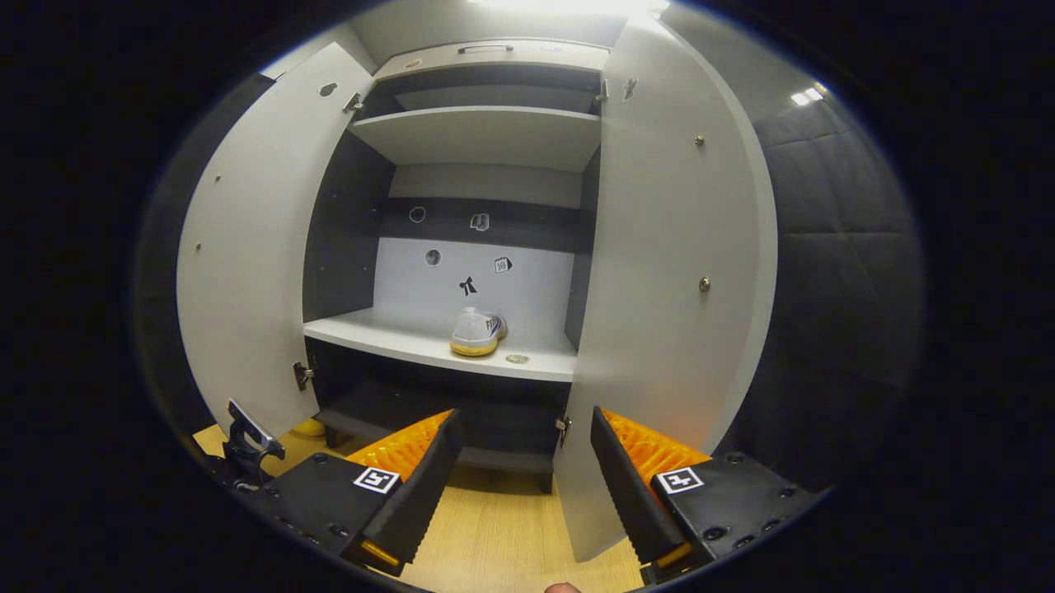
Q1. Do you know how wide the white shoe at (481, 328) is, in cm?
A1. Approximately 6.3 centimeters

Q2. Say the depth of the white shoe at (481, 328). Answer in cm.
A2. Approximately 35.5 centimeters

